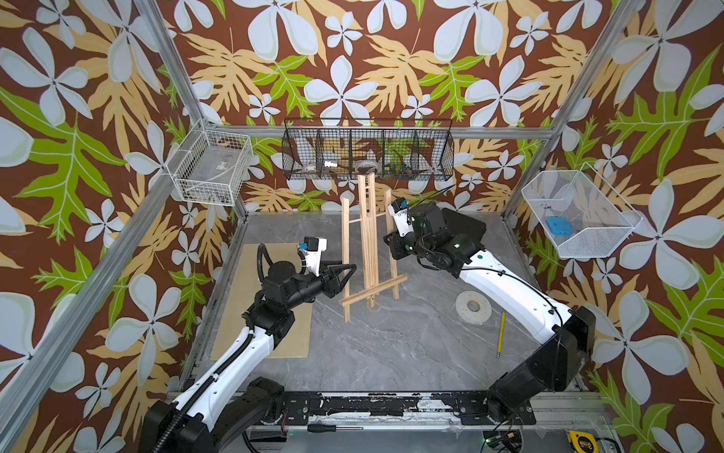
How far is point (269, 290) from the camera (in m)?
0.56
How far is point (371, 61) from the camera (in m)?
0.79
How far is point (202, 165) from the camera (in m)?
0.87
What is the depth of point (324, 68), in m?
0.81
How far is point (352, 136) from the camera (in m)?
0.95
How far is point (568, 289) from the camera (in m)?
0.90
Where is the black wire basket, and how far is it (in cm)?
(319, 148), 98.3 cm
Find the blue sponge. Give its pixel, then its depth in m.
(560, 227), 0.829 m
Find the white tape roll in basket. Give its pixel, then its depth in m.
(367, 165), 1.000 m
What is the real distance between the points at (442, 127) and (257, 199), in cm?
81.4
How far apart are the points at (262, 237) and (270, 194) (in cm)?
19.2
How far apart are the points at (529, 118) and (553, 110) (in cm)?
7.2
